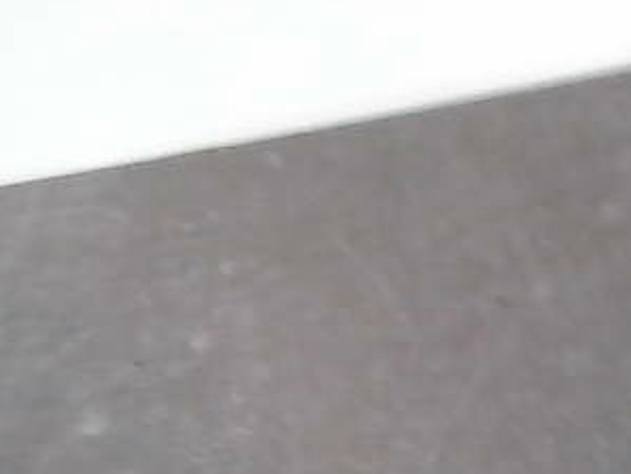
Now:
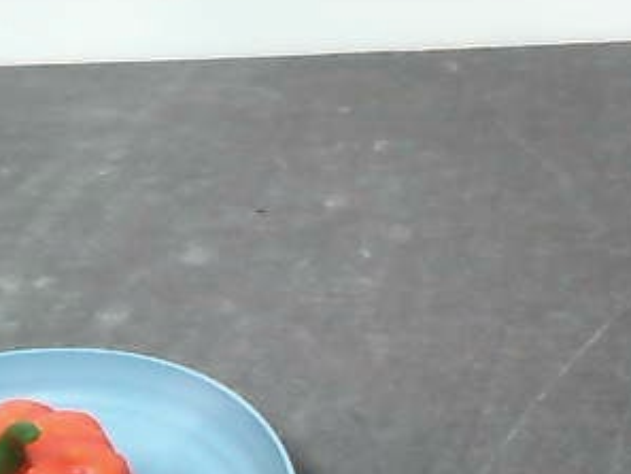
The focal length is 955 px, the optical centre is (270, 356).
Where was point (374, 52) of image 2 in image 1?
[203, 147]
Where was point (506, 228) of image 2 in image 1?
[346, 352]
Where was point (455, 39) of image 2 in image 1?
[272, 126]
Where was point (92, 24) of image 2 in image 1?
out of view
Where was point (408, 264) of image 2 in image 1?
[273, 406]
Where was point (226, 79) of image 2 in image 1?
[74, 201]
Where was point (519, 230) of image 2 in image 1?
[356, 353]
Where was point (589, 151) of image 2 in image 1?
[402, 252]
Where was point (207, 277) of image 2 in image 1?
[107, 448]
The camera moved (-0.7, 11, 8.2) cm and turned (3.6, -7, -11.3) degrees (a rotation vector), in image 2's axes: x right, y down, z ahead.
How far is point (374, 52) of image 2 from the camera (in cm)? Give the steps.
In image 1: (203, 147)
Lens distortion: small
Without the rotation = (203, 147) rotated by (-3.6, 7, 11.3) degrees = (355, 211)
Disparity in y = 211 - 52 = 159 px
Pixels from centre = 211 - 356 = -145 px
Depth = (focal length · move down - pixels from centre · move ahead) / disparity = (955 · 11 - (-145) · 8.2) / 159 = (10505 - (-1189)) / 159 = 11694 / 159 = 73.5 cm
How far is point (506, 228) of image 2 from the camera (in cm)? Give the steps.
In image 1: (346, 352)
Lens distortion: small
Without the rotation = (346, 352) rotated by (-3.6, 7, 11.3) degrees = (458, 439)
Disparity in y = 439 - 228 = 211 px
Pixels from centre = 439 - 356 = 83 px
Depth = (focal length · move down - pixels from centre · move ahead) / disparity = (955 · 11 - 83 · 8.2) / 211 = (10505 - 680.6) / 211 = 9824.4 / 211 = 46.6 cm
